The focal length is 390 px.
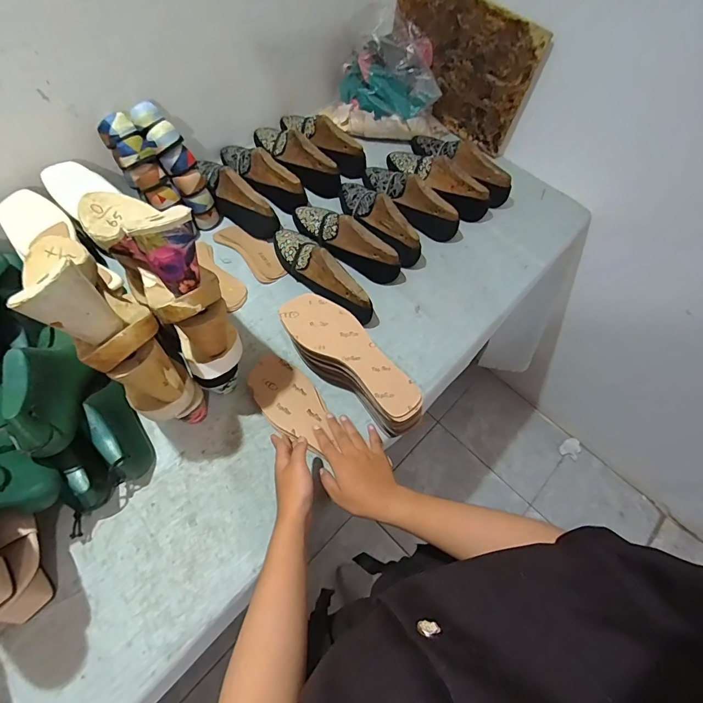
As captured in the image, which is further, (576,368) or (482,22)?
(576,368)

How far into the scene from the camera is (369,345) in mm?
575

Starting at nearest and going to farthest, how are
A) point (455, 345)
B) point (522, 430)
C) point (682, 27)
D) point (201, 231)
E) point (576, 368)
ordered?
point (682, 27) → point (455, 345) → point (201, 231) → point (576, 368) → point (522, 430)

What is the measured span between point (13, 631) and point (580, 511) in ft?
4.65

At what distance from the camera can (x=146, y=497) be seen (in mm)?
553

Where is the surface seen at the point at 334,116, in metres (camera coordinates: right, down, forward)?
(-0.039, -0.549, 0.919)

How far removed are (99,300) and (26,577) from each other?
327 millimetres

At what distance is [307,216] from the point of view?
0.77 m

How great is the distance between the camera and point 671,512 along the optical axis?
108.4 centimetres

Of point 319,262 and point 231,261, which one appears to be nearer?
point 319,262

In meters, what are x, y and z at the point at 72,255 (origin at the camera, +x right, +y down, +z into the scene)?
(-0.332, -0.115, 0.468)

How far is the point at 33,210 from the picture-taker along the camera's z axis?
0.62 metres

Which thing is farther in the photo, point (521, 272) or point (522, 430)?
point (522, 430)

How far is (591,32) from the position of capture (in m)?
0.63

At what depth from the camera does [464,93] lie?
0.89 metres

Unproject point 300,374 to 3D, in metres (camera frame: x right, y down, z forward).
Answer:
(-0.082, 0.038, 0.635)

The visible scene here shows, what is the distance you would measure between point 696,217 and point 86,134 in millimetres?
955

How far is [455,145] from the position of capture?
2.773ft

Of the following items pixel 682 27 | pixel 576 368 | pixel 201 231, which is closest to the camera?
pixel 682 27

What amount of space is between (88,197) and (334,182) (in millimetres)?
485

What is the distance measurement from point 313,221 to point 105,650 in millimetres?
705

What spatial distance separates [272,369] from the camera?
0.63 meters

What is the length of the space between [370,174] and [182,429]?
63.3cm
